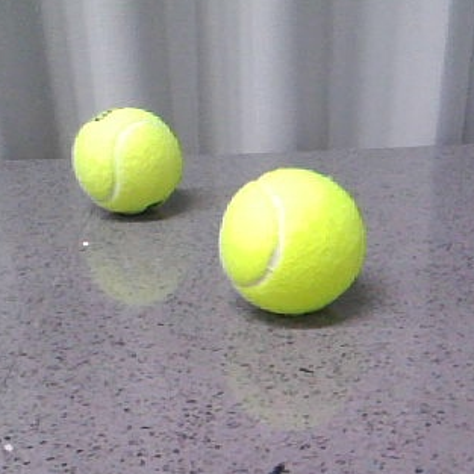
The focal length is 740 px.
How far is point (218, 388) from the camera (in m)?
0.29
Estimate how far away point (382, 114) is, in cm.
64.1
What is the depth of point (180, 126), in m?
0.65
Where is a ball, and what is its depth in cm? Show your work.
Pixel: (293, 227)
Edges: (293, 168), (293, 314)
Size in the image = 314 - 168 = 146 px
Physical size ≈ 6.5 cm
Distance from the camera = focal length × physical size / size in the image = 740 × 6.5 / 146 = 32.9 cm
